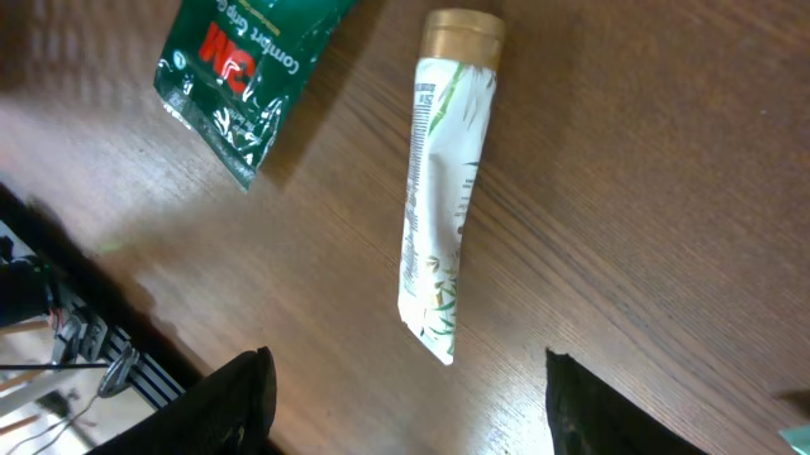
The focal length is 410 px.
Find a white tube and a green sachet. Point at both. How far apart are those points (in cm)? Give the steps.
White tube: at (453, 90), depth ≈ 23.0 cm
Green sachet: at (246, 44), depth ≈ 29.6 cm
Offset in the image plane ≈ 15.3 cm
Depth offset = 29.6 − 23.0 = 6.6 cm
Total distance = √(offset in the image plane² + depth offset²) = √(15.3² + 6.6²) = 16.7 cm
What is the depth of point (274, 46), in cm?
28.9
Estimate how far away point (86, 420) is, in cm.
51.2
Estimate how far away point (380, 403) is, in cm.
35.4
